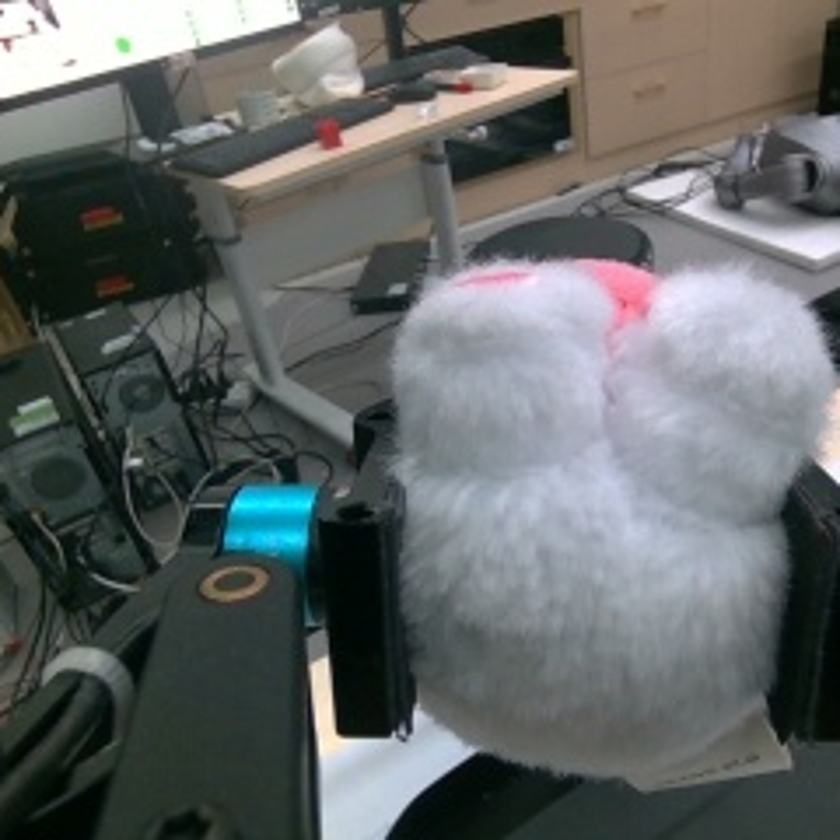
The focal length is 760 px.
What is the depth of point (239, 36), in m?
1.414
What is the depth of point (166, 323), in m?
2.289
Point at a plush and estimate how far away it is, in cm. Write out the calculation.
Position in the image: (603, 526)
Edge pixels: (405, 512), (786, 534)
Apparent size = sqrt((786 - 405)^2 + (534 - 512)^2) = 382 px
Real size ≈ 4.0 cm
Depth = focal length * real size / apparent size = 760 * 4.0 / 382 = 8.0 cm
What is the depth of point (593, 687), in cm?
7.4
